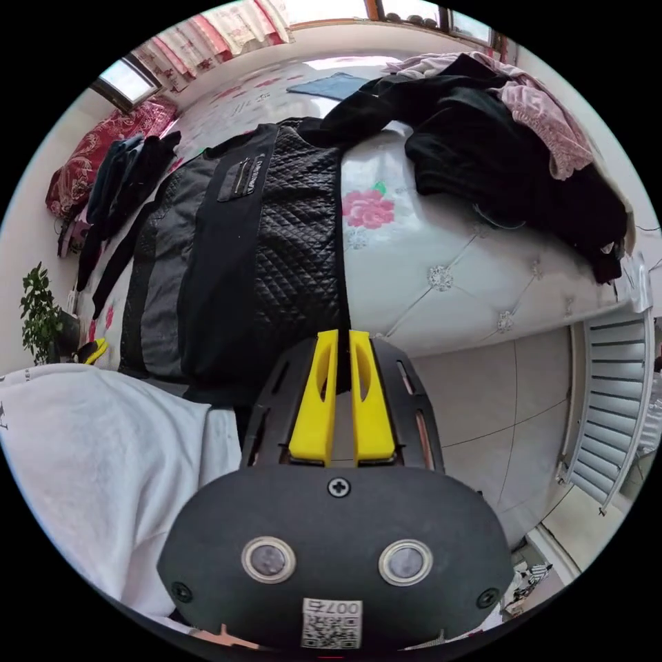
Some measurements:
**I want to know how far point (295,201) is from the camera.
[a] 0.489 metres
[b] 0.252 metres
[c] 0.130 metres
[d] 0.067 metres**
[b]

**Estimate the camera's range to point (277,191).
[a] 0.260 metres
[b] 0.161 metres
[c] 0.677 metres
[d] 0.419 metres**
[a]

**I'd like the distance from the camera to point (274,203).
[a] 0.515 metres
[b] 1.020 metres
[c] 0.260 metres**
[c]

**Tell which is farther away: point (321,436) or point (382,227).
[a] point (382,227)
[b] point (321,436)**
[a]

